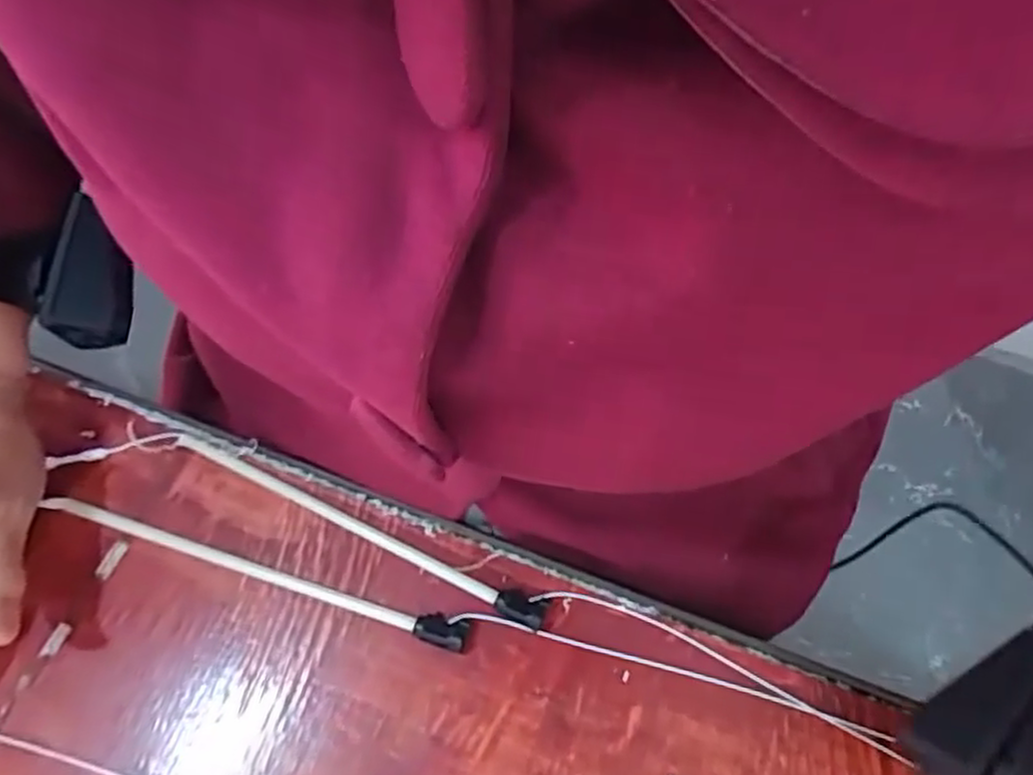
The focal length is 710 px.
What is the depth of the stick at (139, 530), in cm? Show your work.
Edges: (46, 500), (468, 640)
True size ≈ 20.4 cm
Size in the image = √((468 - 46)² + (640 - 500)²) = 445 px
Distance from the camera = focal length × true size / size in the image = 710 × 20.4 / 445 = 32.5 cm
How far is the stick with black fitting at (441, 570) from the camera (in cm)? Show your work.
Edges: (182, 447), (544, 618)
True size ≈ 19.0 cm
Size in the image = √((544 - 182)² + (618 - 447)²) = 400 px
Distance from the camera = focal length × true size / size in the image = 710 × 19.0 / 400 = 33.7 cm
